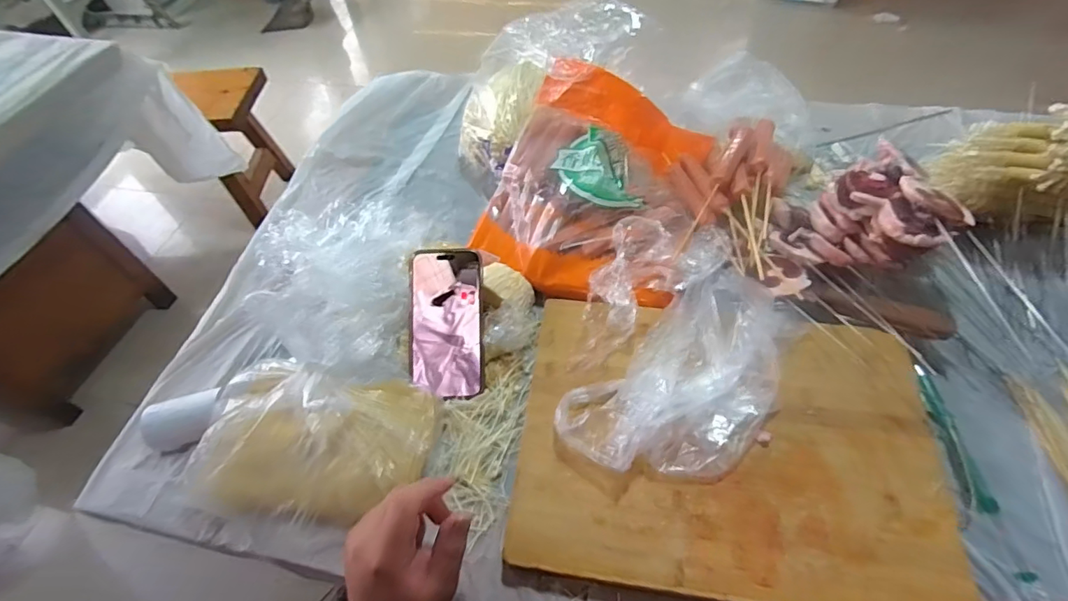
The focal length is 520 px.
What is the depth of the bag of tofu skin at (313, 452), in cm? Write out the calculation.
Edges: (197, 444), (434, 444)
True size across the line of sight ~ 22.6 cm
Apparent size = 434 - 197 = 237 px
Depth = focal length * true size / apparent size = 520 * 22.6 / 237 = 49.6 cm
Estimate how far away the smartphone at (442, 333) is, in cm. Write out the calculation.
Edges: (444, 248), (448, 399)
True size across the line of sight ~ 16.2 cm
Apparent size = sqrt((448 - 444)**2 + (399 - 248)**2) = 151 px
Depth = focal length * true size / apparent size = 520 * 16.2 / 151 = 55.8 cm
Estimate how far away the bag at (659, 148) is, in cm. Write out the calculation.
Edges: (637, 90), (544, 293)
True size across the line of sight ~ 27.0 cm
Apparent size = sqrt((637 - 544)**2 + (293 - 90)**2) = 223 px
Depth = focal length * true size / apparent size = 520 * 27.0 / 223 = 63.0 cm
